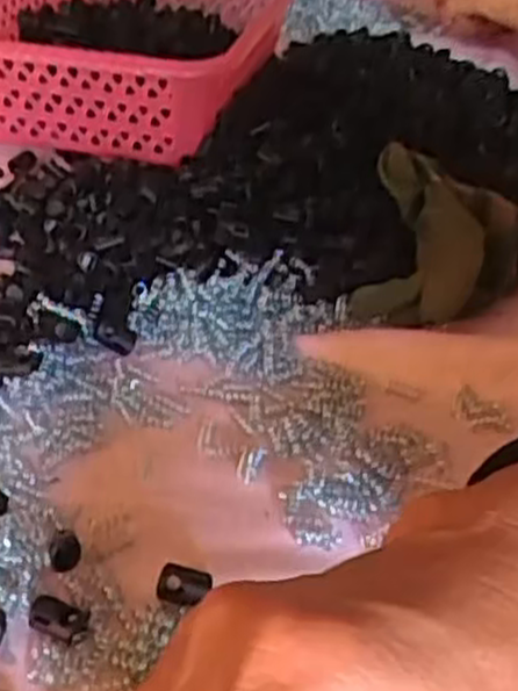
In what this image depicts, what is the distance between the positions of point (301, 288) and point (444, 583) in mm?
300

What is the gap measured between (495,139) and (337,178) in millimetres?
149

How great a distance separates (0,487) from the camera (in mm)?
365

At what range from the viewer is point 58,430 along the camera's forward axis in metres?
0.395

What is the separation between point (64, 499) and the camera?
36.2 centimetres

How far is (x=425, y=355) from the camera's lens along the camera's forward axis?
0.453 meters

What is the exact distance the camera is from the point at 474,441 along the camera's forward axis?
41.5cm

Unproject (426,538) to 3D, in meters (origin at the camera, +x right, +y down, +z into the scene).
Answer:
(0.041, 0.048, 0.228)

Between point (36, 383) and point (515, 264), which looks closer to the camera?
point (36, 383)

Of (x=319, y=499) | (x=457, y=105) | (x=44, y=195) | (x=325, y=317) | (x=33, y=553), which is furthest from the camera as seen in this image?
(x=457, y=105)

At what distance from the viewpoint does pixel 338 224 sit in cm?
53.5

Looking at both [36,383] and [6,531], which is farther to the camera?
[36,383]

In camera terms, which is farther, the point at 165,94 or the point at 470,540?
the point at 165,94

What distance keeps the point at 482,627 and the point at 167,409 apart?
24.0cm

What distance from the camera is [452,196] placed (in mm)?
498

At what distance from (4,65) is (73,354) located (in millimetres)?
234

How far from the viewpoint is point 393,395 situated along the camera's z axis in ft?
1.444

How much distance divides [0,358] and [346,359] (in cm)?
16.6

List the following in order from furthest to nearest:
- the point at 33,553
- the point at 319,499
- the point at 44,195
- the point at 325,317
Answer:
the point at 44,195 > the point at 325,317 > the point at 319,499 > the point at 33,553

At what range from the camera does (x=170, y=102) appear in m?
0.571

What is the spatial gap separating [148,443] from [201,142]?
265mm

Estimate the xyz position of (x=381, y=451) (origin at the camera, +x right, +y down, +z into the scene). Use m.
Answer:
(0.053, 0.046, 0.403)

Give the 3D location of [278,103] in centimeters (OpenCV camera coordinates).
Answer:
(1.2, -16.0, 63.9)
